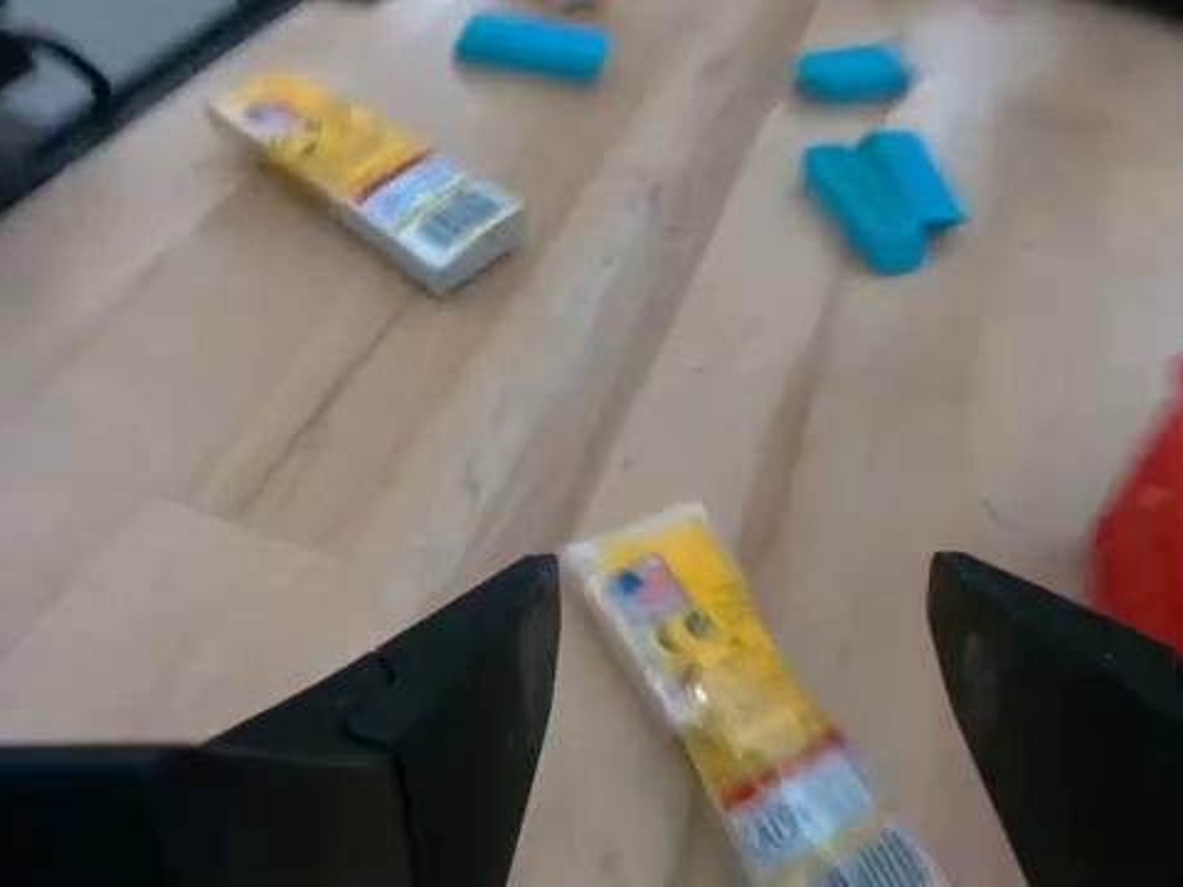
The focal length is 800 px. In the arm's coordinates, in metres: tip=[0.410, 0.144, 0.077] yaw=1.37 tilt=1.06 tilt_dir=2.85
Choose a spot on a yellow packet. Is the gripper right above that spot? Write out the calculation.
Yellow packet: at (666, 590)
Going straight down, the gripper lands at: (672, 735)
Offset right in the image: about -0.002 m
Offset up in the image: about 0.028 m
Image right, in the arm's axes = (cos(yaw), sin(yaw)) = (cos(1.37), sin(1.37)) = (0.199, 0.980)
Image up, in the arm's axes = (-sin(yaw), cos(yaw)) = (-0.980, 0.199)
Move = offset right * image right + offset up * image up = -0.002 * (0.199, 0.980) + 0.028 * (-0.980, 0.199) = (-0.028, 0.004) m
Goal = tip + move = (0.410, 0.144) + (-0.028, 0.004) = (0.382, 0.148) m
Distance to move = sqrt((-0.028)^2 + 0.004^2) = 0.028 m
Lined up (within 0.02 m)? 0.028 >= 0.02, so no
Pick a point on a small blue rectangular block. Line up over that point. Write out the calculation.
Small blue rectangular block: at (856, 72)
Going straight down, the gripper lands at: (672, 735)
Offset right in the image: about 0.077 m
Offset up in the image: about 0.274 m
Image right, in the arm's axes = (cos(yaw), sin(yaw)) = (cos(1.37), sin(1.37)) = (0.199, 0.980)
Image up, in the arm's axes = (-sin(yaw), cos(yaw)) = (-0.980, 0.199)
Move = offset right * image right + offset up * image up = 0.077 * (0.199, 0.980) + 0.274 * (-0.980, 0.199) = (-0.253, 0.130) m
Goal = tip + move = (0.410, 0.144) + (-0.253, 0.130) = (0.157, 0.274) m
Distance to move = sqrt((-0.253)^2 + 0.130^2) = 0.284 m
Lined up before moving (within 0.02 m)? 0.284 >= 0.02, so no
